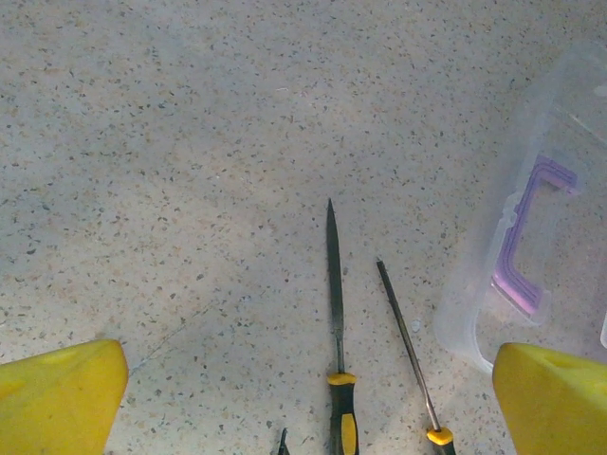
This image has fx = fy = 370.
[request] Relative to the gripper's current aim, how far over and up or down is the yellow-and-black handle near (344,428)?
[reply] Right by 0.022 meters; down by 0.132 meters.
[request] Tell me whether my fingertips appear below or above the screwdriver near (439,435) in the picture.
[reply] Above.
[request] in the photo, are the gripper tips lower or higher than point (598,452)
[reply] Higher.
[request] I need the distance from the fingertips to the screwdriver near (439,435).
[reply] About 0.192 meters.
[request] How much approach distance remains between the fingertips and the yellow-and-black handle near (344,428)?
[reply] About 0.072 meters.
